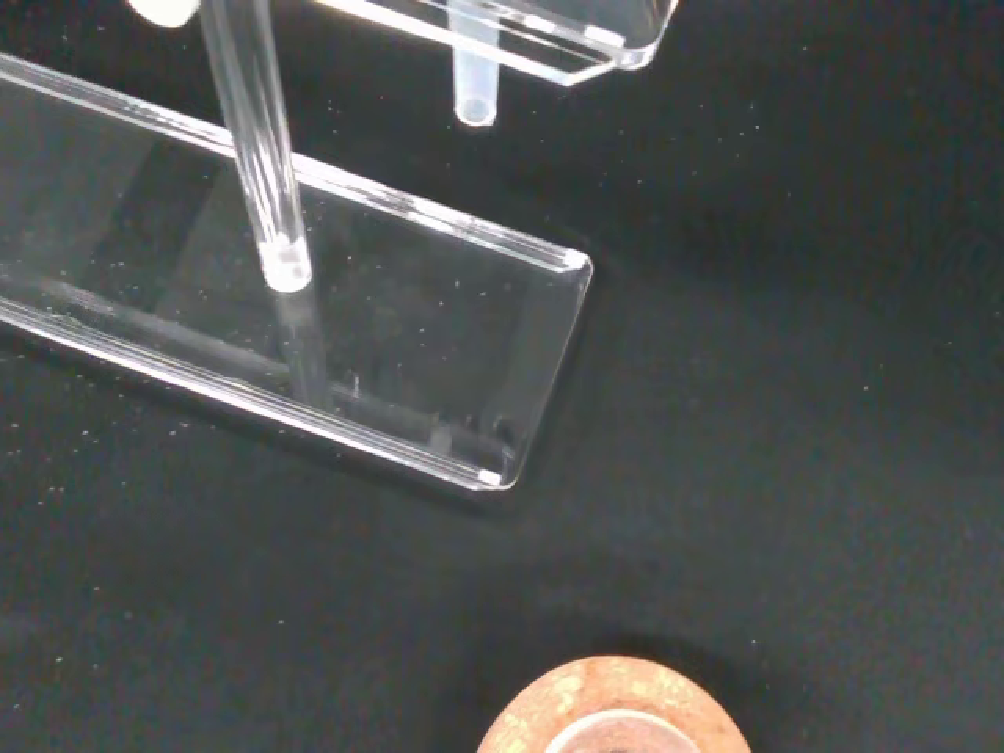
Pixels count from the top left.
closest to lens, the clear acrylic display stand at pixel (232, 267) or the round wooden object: the round wooden object
